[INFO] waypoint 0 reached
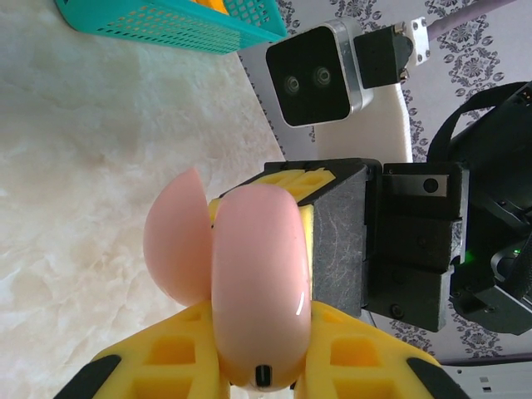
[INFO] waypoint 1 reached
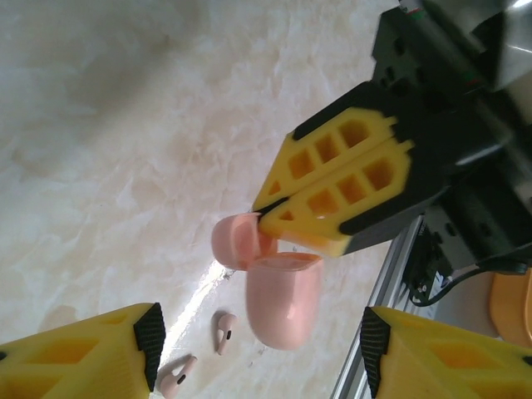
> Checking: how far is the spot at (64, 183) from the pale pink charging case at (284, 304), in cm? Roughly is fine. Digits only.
17
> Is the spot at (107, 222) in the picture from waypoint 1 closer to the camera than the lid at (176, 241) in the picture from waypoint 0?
nope
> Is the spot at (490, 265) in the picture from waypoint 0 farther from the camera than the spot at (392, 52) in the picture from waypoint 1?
yep
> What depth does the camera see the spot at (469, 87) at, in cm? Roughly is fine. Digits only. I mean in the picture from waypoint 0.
54
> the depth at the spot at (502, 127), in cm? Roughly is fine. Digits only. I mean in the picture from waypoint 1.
11
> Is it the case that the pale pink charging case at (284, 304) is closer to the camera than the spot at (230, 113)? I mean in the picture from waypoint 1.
yep
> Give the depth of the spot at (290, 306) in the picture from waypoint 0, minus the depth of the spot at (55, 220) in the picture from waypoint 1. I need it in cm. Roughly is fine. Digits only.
-14
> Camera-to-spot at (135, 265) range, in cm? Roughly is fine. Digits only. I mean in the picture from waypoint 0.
28
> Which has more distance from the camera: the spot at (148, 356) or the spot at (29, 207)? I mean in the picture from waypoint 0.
spot at (29, 207)
